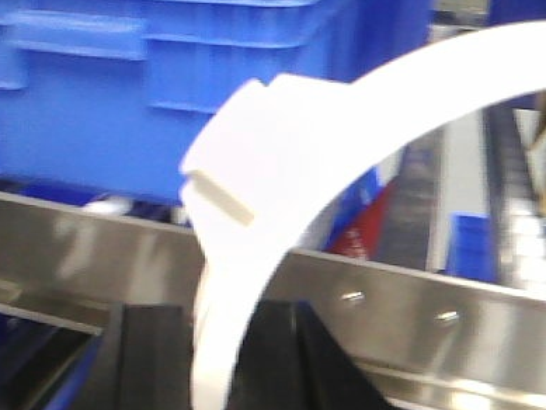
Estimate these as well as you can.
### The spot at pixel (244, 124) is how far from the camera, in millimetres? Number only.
113

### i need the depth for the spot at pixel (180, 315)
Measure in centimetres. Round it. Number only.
11

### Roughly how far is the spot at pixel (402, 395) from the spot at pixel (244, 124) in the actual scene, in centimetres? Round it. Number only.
39

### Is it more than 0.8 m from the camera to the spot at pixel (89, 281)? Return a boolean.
false

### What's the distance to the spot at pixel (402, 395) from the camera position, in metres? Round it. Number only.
0.47

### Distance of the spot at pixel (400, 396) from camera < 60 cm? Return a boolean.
true

